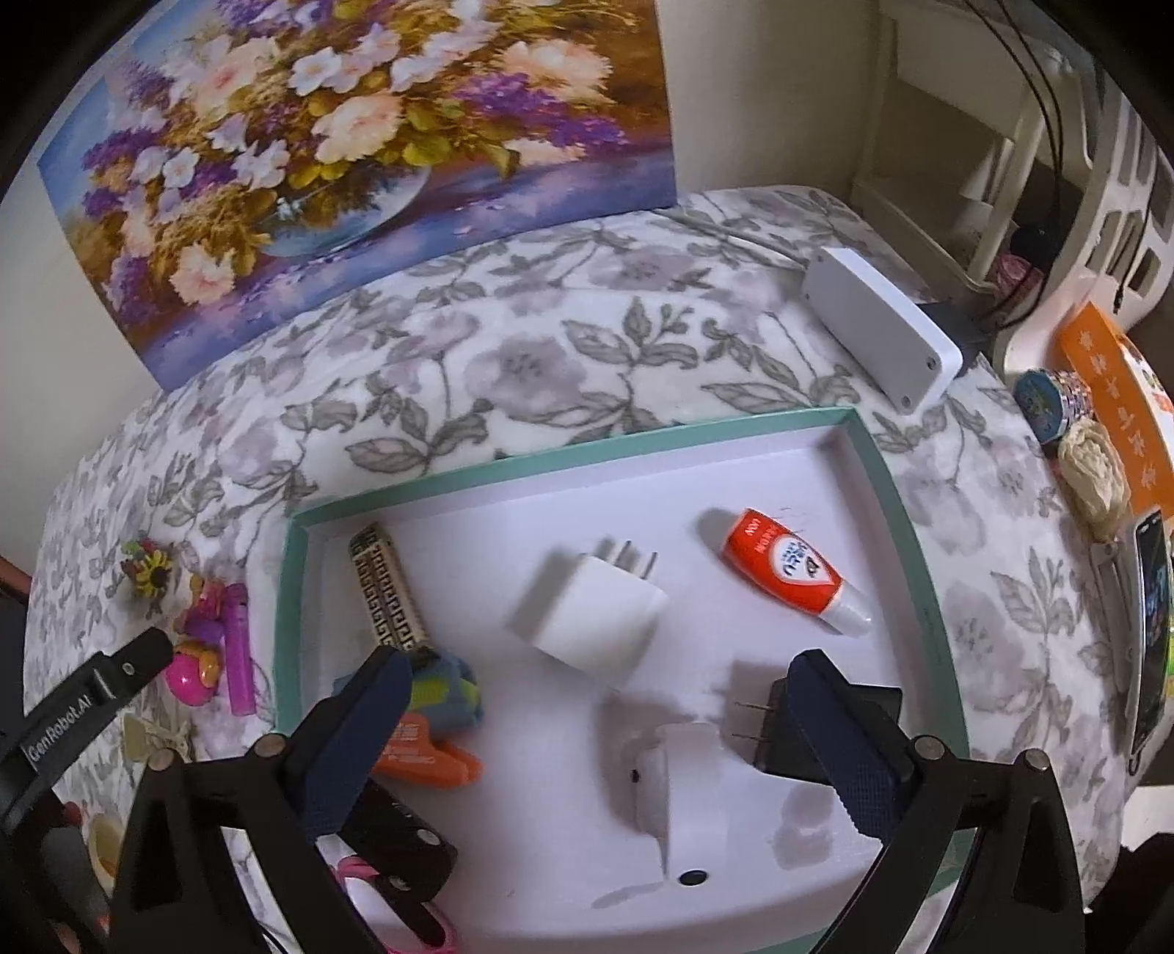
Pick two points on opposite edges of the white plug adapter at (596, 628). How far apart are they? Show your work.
Actual size: about 4.1 cm
Edges: (576, 668), (626, 569)
Size in pixels = sqrt((626 - 576)^2 + (668 - 569)^2) = 111 px
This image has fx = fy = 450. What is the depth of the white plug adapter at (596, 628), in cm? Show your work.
Depth = focal length * actual size / size in pixels = 450 * 4.1 / 111 = 16.6 cm
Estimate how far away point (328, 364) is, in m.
0.282
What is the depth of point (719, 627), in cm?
18.0
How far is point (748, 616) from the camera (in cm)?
18.0
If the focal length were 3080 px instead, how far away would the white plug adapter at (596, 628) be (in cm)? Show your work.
Depth = focal length * actual size / size in pixels = 3080 * 4.1 / 111 = 113.8 cm
